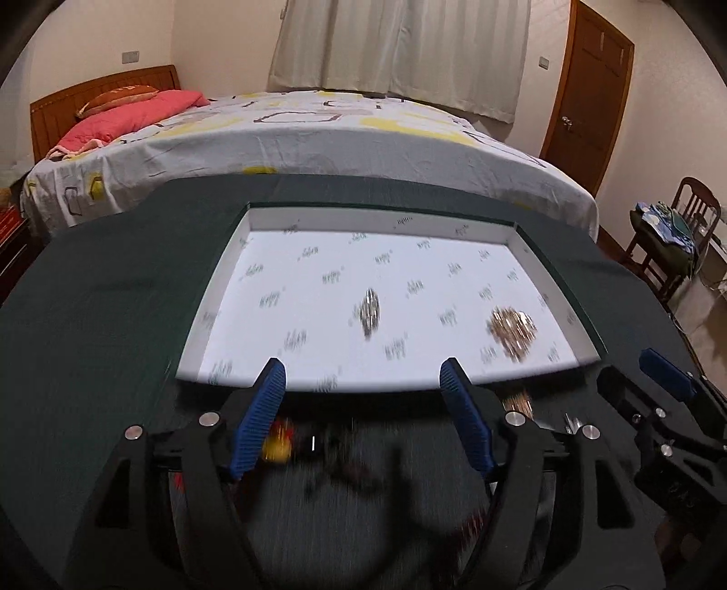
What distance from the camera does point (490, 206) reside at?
1.542 ft

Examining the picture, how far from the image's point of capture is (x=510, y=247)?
0.323 m

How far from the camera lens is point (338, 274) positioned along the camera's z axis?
0.254 m

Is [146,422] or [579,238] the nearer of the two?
[146,422]

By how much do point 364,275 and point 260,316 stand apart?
10.0 cm

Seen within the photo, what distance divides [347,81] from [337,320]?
1800mm

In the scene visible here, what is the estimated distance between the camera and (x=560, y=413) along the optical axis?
16.6cm

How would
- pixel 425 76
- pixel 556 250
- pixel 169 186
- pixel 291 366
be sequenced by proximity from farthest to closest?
pixel 425 76 > pixel 169 186 > pixel 556 250 > pixel 291 366

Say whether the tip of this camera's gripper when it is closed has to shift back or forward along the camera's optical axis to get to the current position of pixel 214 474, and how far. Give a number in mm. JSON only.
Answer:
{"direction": "back", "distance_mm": 80}

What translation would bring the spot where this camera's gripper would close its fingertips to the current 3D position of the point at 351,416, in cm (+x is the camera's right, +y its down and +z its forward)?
(-0.7, 4.0, 3.0)

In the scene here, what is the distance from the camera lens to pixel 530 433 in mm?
65

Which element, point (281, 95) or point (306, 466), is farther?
point (281, 95)

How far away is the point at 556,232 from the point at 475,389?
498mm

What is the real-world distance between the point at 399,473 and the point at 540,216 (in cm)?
56.6

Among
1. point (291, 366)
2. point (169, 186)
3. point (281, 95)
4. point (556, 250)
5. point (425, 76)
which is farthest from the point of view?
point (425, 76)

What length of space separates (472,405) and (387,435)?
0.088m

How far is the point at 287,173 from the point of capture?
1.659 feet

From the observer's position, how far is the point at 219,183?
44.4 centimetres

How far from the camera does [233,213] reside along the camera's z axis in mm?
324

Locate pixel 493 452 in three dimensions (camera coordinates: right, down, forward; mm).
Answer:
(37, 45, 63)

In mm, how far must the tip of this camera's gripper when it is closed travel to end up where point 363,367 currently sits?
58

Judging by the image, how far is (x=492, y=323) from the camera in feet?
0.742

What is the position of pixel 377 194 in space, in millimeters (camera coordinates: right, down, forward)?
(22, -162, 437)

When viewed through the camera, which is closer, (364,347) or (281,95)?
(364,347)

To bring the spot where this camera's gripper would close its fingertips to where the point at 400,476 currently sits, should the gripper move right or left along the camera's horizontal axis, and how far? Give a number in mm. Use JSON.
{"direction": "right", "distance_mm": 22}

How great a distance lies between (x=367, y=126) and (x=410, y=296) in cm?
41.6

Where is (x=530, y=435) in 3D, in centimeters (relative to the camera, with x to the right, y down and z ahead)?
(4.9, 4.2, 6.4)
